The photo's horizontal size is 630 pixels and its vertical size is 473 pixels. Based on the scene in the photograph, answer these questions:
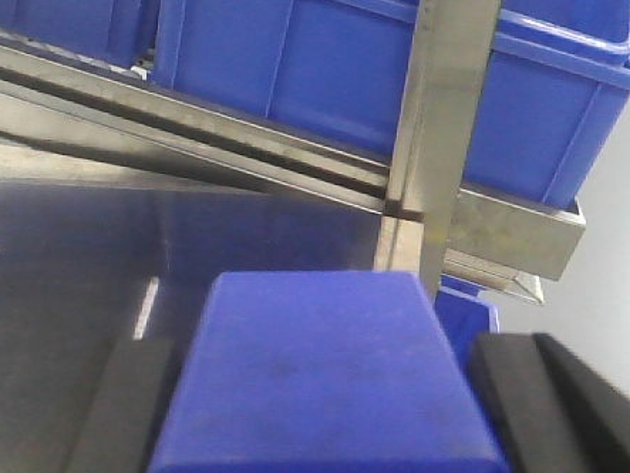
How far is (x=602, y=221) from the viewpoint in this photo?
2207mm

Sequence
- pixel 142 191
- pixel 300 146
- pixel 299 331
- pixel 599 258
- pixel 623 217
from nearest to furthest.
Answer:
pixel 299 331, pixel 142 191, pixel 300 146, pixel 599 258, pixel 623 217

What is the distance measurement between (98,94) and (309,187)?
0.223 meters

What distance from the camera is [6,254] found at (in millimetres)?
516

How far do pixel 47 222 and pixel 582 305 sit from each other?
1.560 metres

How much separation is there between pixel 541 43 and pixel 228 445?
600 millimetres

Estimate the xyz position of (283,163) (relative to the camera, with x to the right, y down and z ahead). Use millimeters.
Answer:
(-30, -71, 679)

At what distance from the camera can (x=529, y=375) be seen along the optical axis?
4.02 inches

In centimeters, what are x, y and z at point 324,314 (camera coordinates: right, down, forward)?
(0.2, 1.2, 11.1)

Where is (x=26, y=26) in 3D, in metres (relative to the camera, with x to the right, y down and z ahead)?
(-0.302, -0.220, 0.734)

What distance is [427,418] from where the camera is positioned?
0.087m

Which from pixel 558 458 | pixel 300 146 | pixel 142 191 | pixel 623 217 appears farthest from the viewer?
pixel 623 217

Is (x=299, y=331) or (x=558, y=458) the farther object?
(x=299, y=331)

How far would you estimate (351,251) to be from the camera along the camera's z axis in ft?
1.885

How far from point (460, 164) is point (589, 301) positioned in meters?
1.387

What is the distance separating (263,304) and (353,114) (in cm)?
57.6

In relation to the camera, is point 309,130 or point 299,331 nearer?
point 299,331

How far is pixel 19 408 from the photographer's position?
396 mm

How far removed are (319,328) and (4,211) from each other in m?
0.523

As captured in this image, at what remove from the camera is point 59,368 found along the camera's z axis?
1.394 feet

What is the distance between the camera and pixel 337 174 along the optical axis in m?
0.676

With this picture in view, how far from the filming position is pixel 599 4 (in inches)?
28.91

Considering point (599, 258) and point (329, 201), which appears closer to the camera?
point (329, 201)
